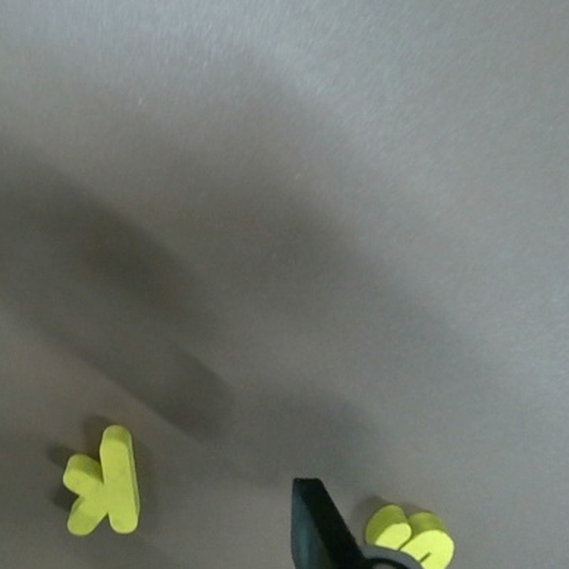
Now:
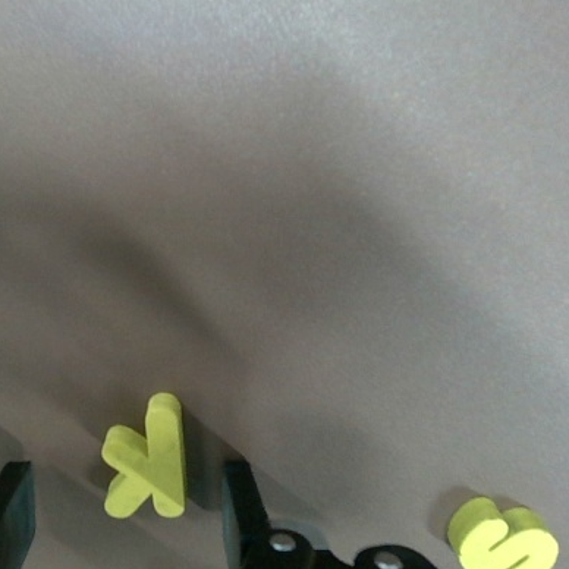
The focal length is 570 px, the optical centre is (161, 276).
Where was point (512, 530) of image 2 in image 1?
[415, 532]
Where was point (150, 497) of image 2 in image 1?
[106, 516]
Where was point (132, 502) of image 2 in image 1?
[91, 521]
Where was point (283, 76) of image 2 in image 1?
[206, 162]
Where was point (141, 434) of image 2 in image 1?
[97, 462]
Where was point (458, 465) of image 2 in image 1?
[370, 478]
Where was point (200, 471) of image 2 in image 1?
[150, 491]
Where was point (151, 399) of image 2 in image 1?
[105, 431]
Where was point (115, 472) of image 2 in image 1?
[75, 496]
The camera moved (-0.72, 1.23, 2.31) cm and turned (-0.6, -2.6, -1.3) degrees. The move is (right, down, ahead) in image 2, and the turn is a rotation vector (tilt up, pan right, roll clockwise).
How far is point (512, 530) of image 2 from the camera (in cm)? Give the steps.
Match in image 1: (415, 532)
Lens distortion: small
Without the rotation = (415, 532) rotated by (0.6, 2.6, 1.3) degrees = (439, 536)
Parallax in x = 439 − 512 = -73 px
Pixels from centre = 439 − 161 = 278 px
Depth = (focal length × move right − pixels from centre × move ahead) / parallax = (570 × (-0.72) − 278 × 2.31) / (-73) = (-410.4 − 642.18) / (-73) = -1052.58 / (-73) = 14.4 cm
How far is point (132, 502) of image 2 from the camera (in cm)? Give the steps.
Match in image 1: (91, 521)
Lens distortion: small
Without the rotation = (91, 521) rotated by (0.6, 2.6, 1.3) degrees = (112, 511)
Parallax in x = 112 − 132 = -20 px
Pixels from centre = 112 − 161 = -49 px
Depth = (focal length × move right − pixels from centre × move ahead) / parallax = (570 × (-0.72) − (-49) × 2.31) / (-20) = (-410.4 − (-113.19)) / (-20) = -297.21 / (-20) = 14.9 cm
